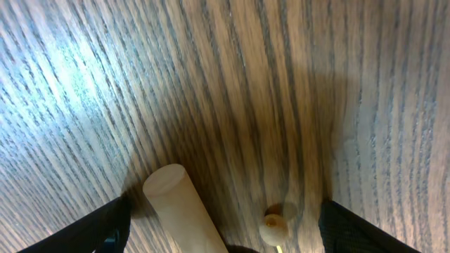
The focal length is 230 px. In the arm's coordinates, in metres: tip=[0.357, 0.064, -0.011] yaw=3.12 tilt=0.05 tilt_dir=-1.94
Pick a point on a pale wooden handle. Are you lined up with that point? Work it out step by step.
Pale wooden handle: pixel (169, 190)
Going straight down, the gripper lands at: (223, 208)
Offset right in the image ≈ -0.017 m
Offset up in the image ≈ 0.022 m
Image right, in the arm's axes = (cos(yaw), sin(yaw)) = (cos(3.12), sin(3.12)) = (-1.000, 0.022)
Image up, in the arm's axes = (-sin(yaw), cos(yaw)) = (-0.022, -1.000)
Move = offset right × image right + offset up × image up = -0.017 × (-1.000, 0.022) + 0.022 × (-0.022, -1.000) = (0.017, -0.022) m
Target = tip + move = (0.357, 0.064) + (0.017, -0.022) = (0.374, 0.042) m
Length of the move = √(0.017² + (-0.022)²) = 0.028 m
Lined up (within 0.02 m)? 0.028 ≥ 0.02, so no
